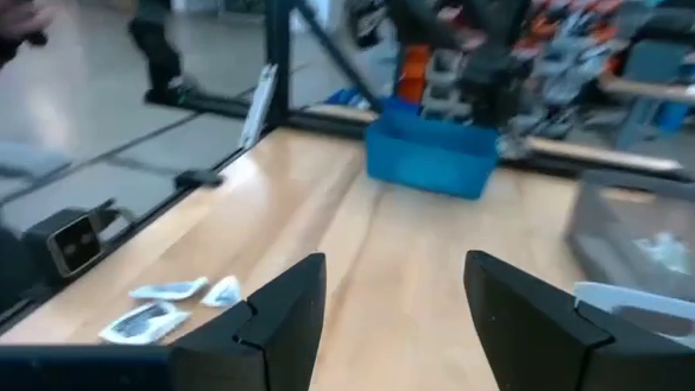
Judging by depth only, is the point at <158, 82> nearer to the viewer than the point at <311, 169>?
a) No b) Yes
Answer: a)
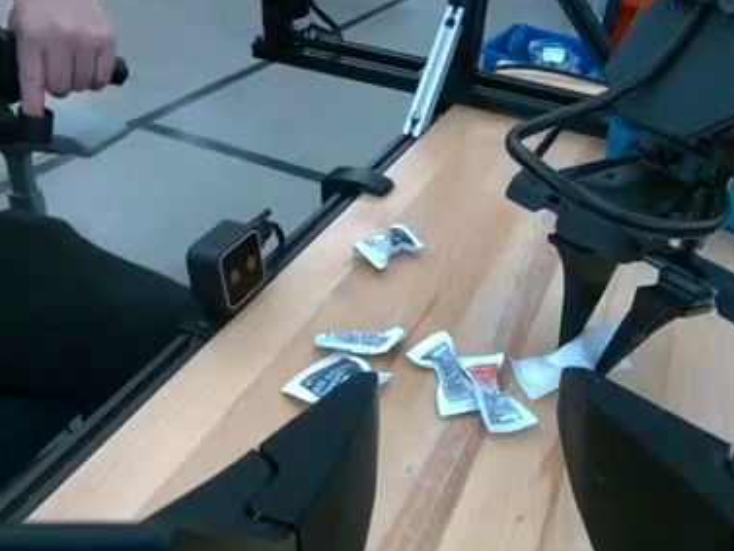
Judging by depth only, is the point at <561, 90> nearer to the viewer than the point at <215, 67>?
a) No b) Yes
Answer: b)
